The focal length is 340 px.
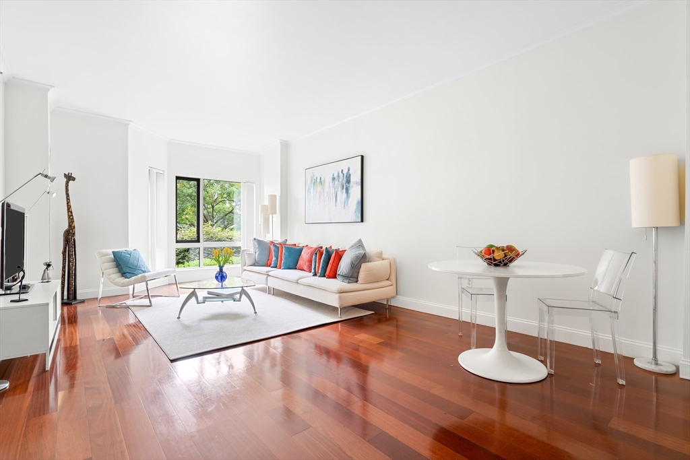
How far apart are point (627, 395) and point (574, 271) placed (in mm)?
797

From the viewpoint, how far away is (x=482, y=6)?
270cm

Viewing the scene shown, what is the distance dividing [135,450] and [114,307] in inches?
146

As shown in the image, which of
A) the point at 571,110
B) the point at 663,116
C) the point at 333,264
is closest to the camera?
the point at 663,116

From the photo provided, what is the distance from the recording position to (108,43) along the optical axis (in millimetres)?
3186

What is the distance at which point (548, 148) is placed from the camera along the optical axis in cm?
316

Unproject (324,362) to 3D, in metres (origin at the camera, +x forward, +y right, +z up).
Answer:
(2.67, -0.16, -1.05)

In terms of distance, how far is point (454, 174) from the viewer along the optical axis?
3.91m

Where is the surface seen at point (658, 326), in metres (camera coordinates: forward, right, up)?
(2.58, 2.41, -0.74)

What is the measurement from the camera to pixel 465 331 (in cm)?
348

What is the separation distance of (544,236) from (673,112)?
4.21 feet

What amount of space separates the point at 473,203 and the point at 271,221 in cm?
435

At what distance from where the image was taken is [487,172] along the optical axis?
3.61m

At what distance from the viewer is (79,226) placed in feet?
16.6

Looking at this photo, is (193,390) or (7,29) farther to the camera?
(7,29)

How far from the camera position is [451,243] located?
155 inches

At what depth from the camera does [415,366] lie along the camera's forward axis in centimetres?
257

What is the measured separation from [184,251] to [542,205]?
6426mm

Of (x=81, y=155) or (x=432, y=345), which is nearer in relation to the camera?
(x=432, y=345)

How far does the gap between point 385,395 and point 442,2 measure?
294cm

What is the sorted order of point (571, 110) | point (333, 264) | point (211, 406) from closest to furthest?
point (211, 406) < point (571, 110) < point (333, 264)

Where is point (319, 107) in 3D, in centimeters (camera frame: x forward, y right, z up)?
(489, -38, 179)

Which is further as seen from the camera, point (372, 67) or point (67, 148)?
point (67, 148)
